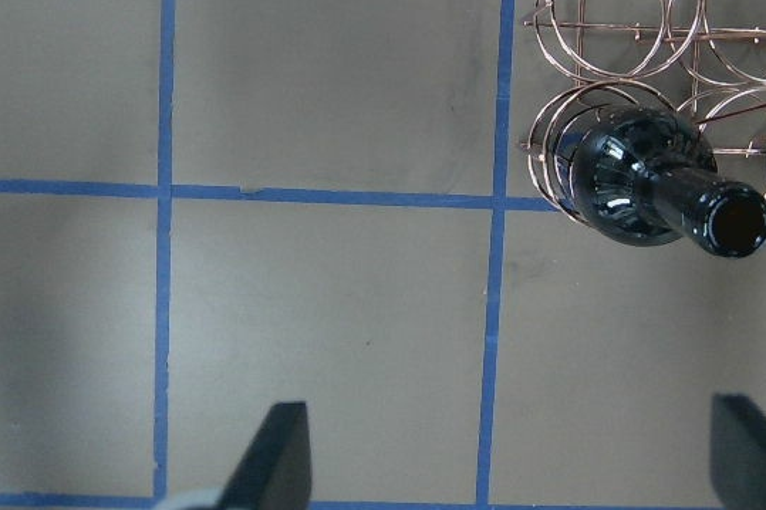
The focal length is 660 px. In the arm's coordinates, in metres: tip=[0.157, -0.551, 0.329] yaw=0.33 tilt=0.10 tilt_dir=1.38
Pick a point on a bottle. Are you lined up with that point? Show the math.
Bottle: at (638, 175)
Where the gripper would land: (454, 242)
Offset right in the picture: about 0.080 m
Offset up in the picture: about 0.052 m
Picture right, in the arm's axes = (cos(yaw), sin(yaw)) = (cos(0.33), sin(0.33)) = (0.946, 0.324)
Picture up, in the arm's axes = (-sin(yaw), cos(yaw)) = (-0.324, 0.946)
Move = offset right * picture right + offset up * picture up = 0.080 * (0.946, 0.324) + 0.052 * (-0.324, 0.946) = (0.059, 0.075) m
Goal = tip + move = (0.157, -0.551) + (0.059, 0.075) = (0.216, -0.476) m
Length of the move = sqrt(0.059^2 + 0.075^2) = 0.095 m
Lined up (within 0.02 m)? 0.095 >= 0.02, so no
